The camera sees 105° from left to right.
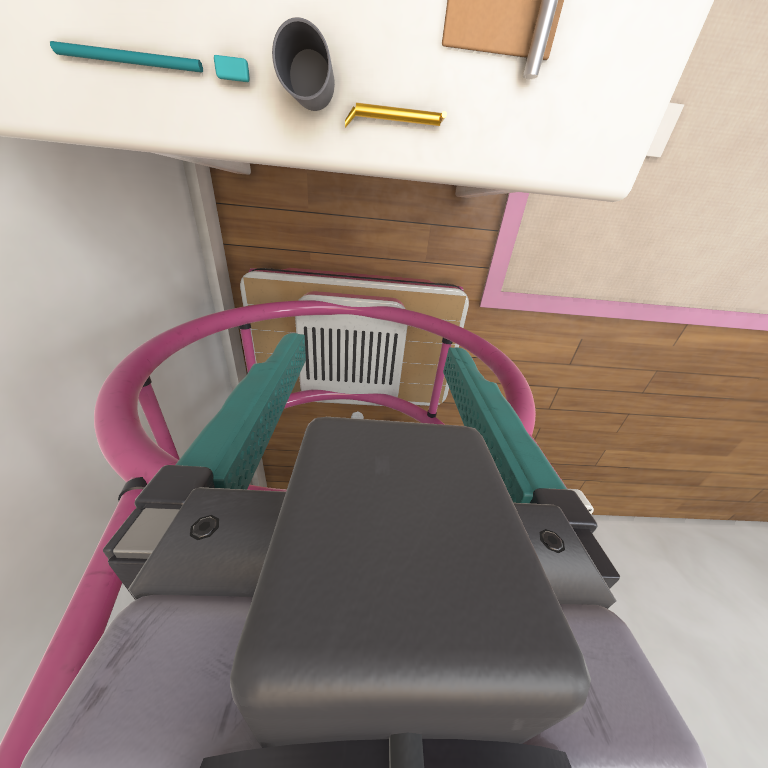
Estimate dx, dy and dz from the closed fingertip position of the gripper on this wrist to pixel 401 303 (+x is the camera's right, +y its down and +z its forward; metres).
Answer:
(0.064, -0.256, 0.820)

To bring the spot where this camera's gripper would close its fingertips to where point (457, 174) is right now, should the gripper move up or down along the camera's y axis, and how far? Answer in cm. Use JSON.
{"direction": "up", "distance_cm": 25.4}

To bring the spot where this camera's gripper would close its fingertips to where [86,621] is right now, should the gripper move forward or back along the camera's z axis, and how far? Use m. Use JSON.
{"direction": "forward", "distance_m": 0.041}

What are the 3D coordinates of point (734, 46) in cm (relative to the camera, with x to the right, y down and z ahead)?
(100.4, -96.7, 83.2)

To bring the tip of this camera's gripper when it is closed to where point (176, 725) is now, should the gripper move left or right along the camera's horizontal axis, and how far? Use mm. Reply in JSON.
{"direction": "left", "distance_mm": 20}

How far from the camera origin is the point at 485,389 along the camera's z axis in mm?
127

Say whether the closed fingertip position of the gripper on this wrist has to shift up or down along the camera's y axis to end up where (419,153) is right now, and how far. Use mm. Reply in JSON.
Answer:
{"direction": "up", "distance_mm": 271}

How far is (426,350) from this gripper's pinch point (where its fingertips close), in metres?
0.97

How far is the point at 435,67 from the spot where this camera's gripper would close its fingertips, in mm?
376

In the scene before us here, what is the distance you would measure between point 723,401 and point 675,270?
88.8 cm

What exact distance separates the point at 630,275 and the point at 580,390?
553mm

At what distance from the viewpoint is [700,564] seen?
1.75m

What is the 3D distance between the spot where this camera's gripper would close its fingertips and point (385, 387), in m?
0.94

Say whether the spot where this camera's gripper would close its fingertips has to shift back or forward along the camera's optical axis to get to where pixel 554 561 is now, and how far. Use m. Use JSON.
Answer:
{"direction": "back", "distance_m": 0.113}

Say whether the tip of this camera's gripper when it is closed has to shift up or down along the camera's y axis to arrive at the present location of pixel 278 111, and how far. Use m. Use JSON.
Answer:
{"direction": "up", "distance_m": 0.303}

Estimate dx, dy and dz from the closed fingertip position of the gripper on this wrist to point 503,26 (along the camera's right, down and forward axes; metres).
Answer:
(0.130, -0.359, 0.138)

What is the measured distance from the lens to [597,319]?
126.4cm

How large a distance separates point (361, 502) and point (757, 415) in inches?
99.39

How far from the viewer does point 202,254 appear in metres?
1.02

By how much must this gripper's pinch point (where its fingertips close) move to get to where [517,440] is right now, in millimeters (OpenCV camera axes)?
(50, 37, -68)
